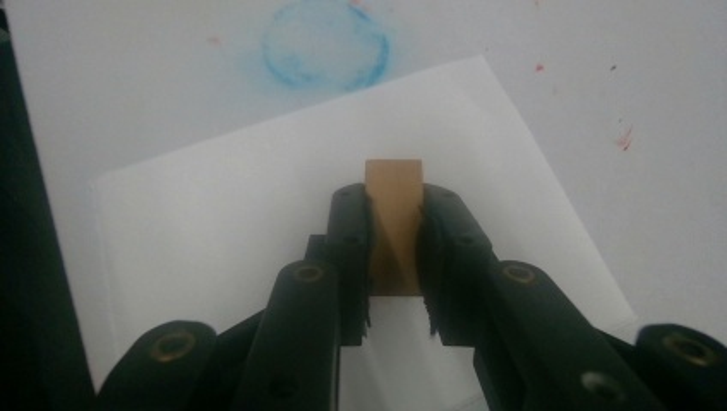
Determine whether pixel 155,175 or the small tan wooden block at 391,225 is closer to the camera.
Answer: The small tan wooden block at 391,225.
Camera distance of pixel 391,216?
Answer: 10 cm.
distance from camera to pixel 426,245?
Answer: 9 cm.
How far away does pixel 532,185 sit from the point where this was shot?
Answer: 13 cm.
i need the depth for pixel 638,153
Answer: 14 cm.
